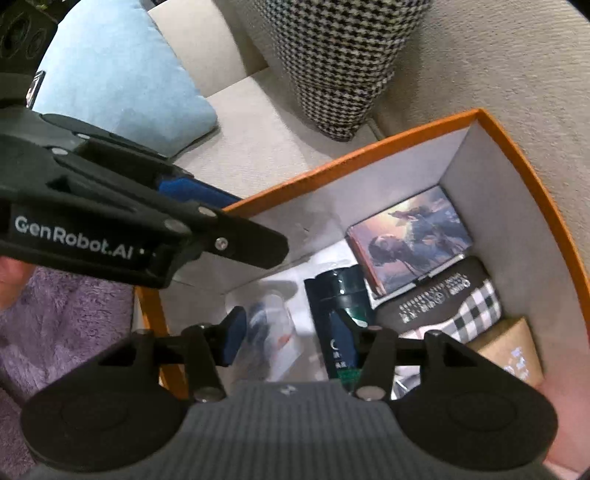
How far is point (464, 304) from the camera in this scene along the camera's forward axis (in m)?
0.179

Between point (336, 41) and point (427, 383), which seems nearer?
point (427, 383)

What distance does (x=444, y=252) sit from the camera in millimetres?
191

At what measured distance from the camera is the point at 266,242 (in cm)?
12.4

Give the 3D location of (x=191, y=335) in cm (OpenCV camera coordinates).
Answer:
(-3.4, 2.9, 9.0)

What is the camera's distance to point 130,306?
0.265m

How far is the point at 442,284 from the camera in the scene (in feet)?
0.618

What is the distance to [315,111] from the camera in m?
0.231

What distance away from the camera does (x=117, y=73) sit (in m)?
0.212

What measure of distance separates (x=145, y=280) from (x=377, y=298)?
0.562 feet

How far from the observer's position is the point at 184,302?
0.165 m

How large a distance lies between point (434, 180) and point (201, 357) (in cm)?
20.3

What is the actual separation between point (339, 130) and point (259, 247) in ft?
0.570

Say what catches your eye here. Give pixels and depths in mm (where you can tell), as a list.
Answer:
- black-and-plaid pack (442, 302): 183 mm
- purple fluffy fabric (54, 325)
- clear plastic packet (270, 332)
- picture-covered case (408, 236): 198 mm
- dark green bottle (339, 295): 186 mm
- light blue cushion (114, 73): 211 mm

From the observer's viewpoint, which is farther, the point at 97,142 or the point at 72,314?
the point at 72,314

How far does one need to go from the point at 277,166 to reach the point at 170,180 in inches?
5.56

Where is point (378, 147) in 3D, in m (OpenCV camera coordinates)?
(0.043, -0.050, 0.125)

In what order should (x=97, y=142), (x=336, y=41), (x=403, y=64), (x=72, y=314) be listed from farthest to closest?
(x=72, y=314) > (x=403, y=64) > (x=336, y=41) > (x=97, y=142)
